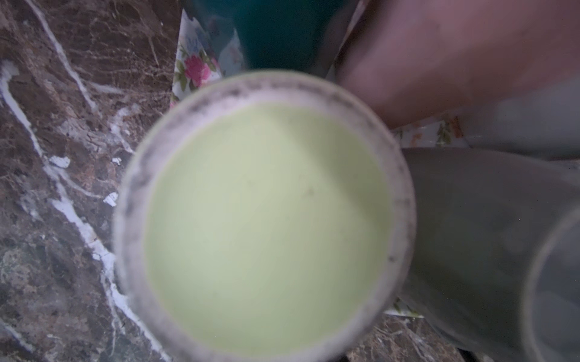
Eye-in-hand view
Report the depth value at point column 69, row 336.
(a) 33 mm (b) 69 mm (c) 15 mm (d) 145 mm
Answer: d
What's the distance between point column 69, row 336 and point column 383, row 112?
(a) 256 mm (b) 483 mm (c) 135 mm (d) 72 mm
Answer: a
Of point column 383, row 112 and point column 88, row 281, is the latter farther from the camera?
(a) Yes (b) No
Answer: a
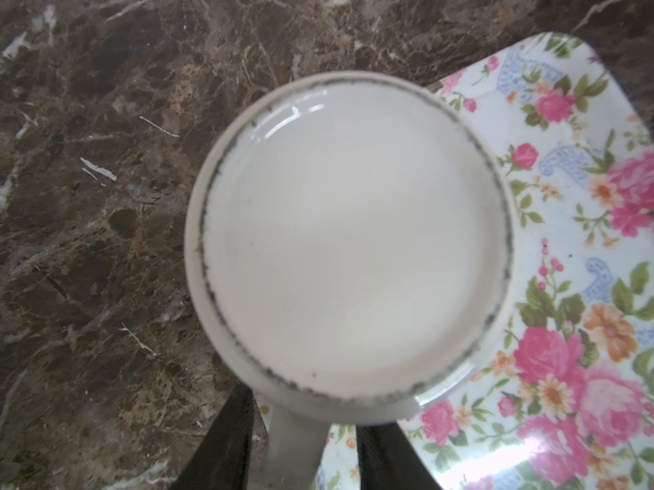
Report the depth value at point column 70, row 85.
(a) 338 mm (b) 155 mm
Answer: b
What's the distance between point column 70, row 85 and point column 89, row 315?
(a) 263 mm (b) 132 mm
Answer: b
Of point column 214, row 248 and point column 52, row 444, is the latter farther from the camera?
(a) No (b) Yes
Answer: b
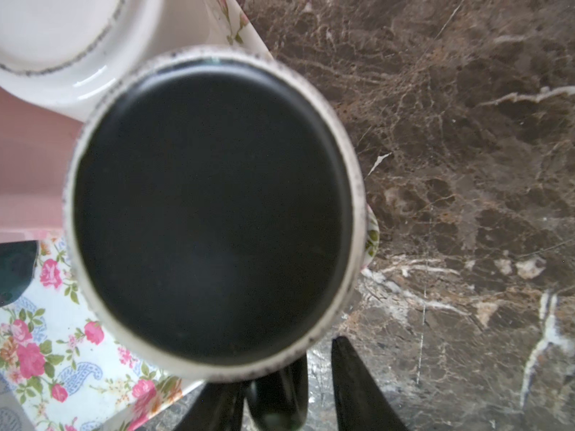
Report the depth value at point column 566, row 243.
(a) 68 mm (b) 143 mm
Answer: b
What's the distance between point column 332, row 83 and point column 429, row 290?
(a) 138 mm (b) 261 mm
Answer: a
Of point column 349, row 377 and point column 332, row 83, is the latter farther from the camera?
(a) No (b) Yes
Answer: b
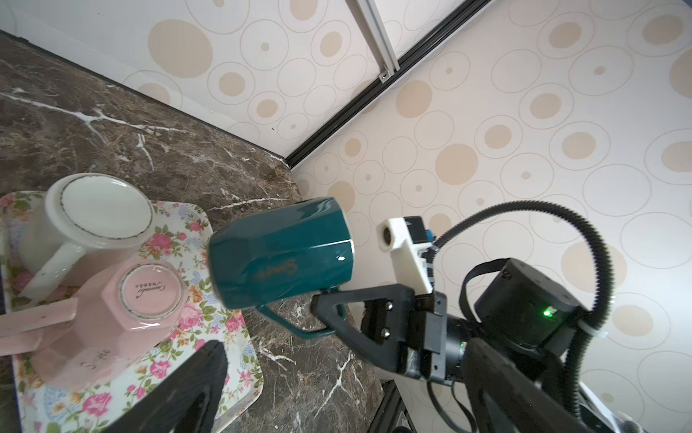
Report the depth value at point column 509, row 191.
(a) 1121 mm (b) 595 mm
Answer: b
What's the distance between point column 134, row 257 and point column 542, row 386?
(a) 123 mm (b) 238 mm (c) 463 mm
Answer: c
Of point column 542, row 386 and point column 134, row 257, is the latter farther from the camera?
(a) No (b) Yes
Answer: b
